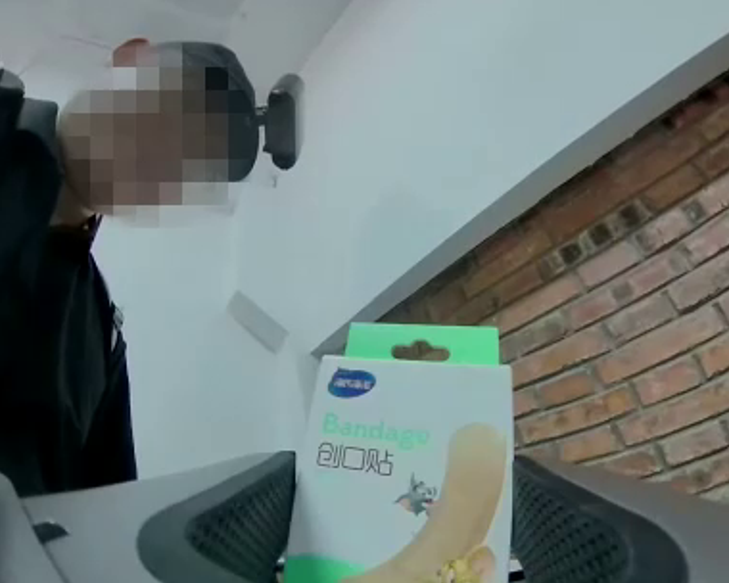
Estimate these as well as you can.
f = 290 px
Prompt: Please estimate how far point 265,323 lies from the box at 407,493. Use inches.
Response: 37.2 in.

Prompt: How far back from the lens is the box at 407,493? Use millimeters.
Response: 74 mm.

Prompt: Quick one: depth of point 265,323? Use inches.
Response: 37.5 in.

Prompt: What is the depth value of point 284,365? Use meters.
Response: 0.930 m.

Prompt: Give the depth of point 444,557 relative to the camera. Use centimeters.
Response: 6.1 cm.

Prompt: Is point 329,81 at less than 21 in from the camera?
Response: Nope.

